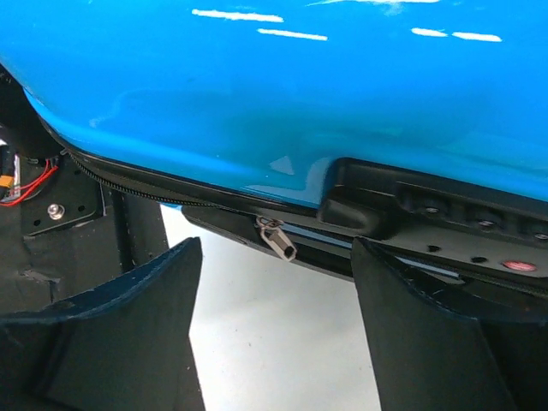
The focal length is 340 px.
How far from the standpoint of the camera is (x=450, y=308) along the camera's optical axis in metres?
0.07

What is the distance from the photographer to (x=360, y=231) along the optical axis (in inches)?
4.43

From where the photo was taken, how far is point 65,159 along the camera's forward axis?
1.069ft

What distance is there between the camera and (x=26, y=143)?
0.29 m

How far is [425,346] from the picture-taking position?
0.08 m

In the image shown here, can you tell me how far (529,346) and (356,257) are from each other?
98 mm

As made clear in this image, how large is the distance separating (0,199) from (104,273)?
0.438ft

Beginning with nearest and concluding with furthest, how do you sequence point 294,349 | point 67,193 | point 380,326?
point 380,326
point 294,349
point 67,193

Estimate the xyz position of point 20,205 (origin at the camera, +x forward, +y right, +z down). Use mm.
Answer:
(310, -241, -3)

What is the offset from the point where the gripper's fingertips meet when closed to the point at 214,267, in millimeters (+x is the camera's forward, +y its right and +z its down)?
(134, -52, 33)

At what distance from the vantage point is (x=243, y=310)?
0.27 metres

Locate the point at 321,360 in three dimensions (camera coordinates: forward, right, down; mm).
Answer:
(249, 32, 114)

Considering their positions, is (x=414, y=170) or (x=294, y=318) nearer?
(x=414, y=170)

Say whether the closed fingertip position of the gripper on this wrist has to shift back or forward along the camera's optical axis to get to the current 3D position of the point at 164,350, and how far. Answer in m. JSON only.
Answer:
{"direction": "back", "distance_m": 0.044}

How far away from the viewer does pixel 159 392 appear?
101mm

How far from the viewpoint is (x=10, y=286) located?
279 mm

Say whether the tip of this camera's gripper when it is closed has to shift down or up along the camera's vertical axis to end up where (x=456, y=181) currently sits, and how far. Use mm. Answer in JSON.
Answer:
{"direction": "up", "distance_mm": 24}

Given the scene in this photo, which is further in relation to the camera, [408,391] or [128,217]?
[128,217]

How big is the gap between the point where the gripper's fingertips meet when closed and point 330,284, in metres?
0.14

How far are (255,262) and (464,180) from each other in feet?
0.68

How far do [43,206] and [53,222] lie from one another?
0.071 feet

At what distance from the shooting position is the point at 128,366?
0.264 feet

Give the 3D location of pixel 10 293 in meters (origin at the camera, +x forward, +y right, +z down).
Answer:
(0.276, -0.223, 0.071)

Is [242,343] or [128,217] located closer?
[242,343]

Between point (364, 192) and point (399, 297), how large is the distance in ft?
0.10

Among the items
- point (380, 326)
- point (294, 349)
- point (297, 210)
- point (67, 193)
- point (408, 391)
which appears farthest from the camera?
point (67, 193)

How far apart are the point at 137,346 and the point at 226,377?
18.6 cm
